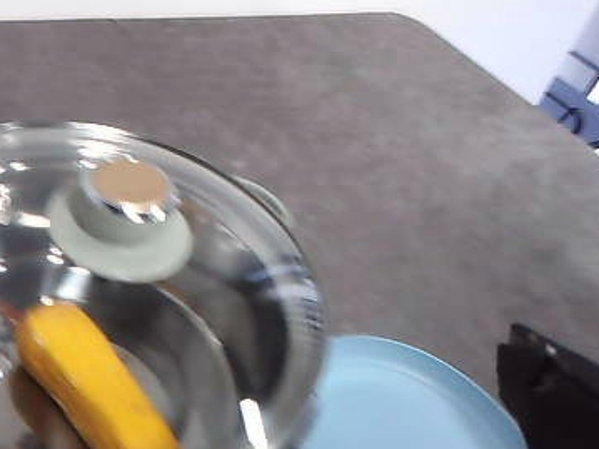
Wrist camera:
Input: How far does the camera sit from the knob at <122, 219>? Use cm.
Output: 34.4
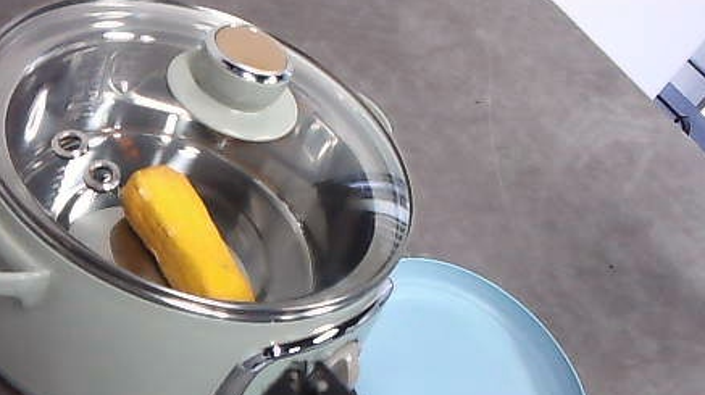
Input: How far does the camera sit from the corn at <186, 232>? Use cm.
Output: 40.4
